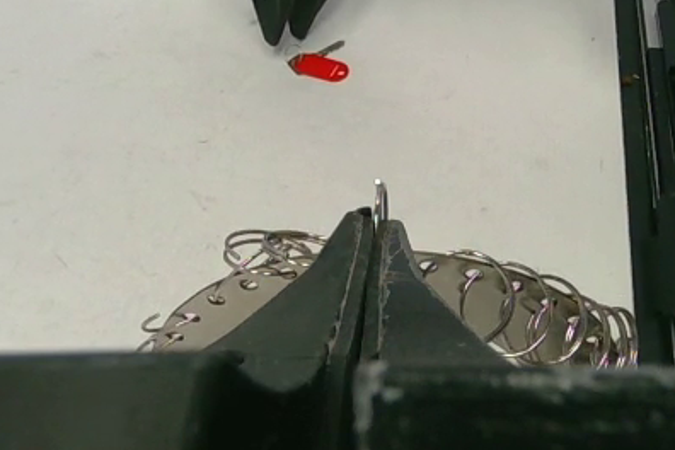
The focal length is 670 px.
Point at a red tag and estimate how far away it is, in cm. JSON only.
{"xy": [311, 65], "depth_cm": 55.6}
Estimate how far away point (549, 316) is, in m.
0.390
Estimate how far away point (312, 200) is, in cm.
46.7
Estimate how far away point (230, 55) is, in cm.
57.8
